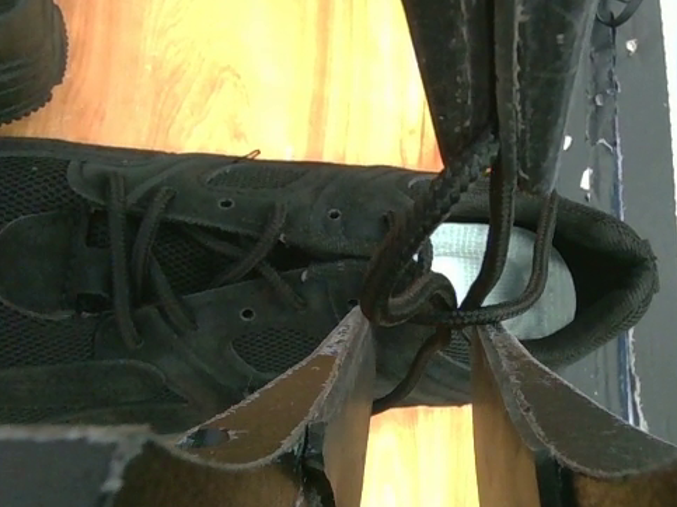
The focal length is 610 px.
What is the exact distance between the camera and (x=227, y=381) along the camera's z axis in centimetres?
18.7

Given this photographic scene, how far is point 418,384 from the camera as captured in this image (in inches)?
7.64

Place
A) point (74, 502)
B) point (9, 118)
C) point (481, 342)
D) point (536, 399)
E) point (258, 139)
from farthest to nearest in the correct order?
point (258, 139)
point (9, 118)
point (481, 342)
point (536, 399)
point (74, 502)

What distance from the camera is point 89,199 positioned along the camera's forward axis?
6.74 inches

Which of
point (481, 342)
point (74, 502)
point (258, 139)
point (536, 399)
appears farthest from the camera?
point (258, 139)

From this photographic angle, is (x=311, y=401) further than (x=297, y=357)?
No

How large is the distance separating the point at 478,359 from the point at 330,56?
212 millimetres

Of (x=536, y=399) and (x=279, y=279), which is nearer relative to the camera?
(x=536, y=399)

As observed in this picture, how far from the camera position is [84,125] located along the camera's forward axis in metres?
0.25

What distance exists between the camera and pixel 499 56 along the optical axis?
59 millimetres

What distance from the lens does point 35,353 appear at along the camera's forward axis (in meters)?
0.17

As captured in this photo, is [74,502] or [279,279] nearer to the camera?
[74,502]

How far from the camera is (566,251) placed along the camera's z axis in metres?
0.22

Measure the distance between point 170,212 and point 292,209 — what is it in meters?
0.03

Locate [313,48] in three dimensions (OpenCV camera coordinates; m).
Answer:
(-0.011, -0.097, 0.291)

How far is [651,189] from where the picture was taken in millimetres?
367

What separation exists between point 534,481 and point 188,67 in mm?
244

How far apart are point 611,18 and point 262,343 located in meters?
0.33

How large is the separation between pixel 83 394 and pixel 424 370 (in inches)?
3.85

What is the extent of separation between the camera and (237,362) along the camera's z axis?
0.18 meters

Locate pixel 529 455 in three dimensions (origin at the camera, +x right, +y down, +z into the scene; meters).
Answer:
(0.021, 0.022, 0.065)

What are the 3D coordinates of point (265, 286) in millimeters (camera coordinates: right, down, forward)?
(-20, 9, 175)

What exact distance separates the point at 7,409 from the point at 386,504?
6.32 inches
